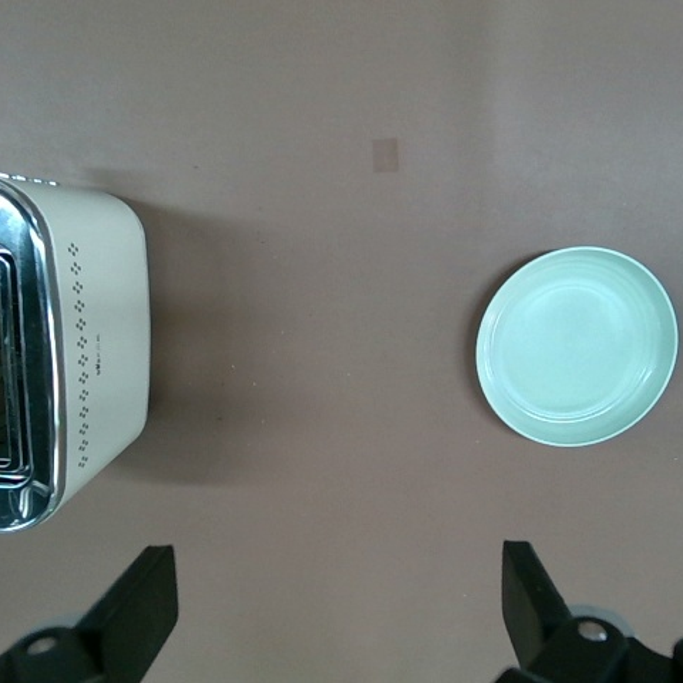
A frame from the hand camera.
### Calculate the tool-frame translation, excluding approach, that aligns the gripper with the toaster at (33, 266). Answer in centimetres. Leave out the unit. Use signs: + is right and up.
(-20.9, 9.7)

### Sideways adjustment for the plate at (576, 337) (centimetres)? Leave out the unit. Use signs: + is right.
20.8

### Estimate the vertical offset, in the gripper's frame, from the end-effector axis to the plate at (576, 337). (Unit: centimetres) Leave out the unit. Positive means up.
3.8

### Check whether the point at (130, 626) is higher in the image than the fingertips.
No.

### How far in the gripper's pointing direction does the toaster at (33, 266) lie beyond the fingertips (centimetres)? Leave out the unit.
19.2

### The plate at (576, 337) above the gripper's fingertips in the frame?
Yes.

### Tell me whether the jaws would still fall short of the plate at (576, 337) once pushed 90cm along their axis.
No.

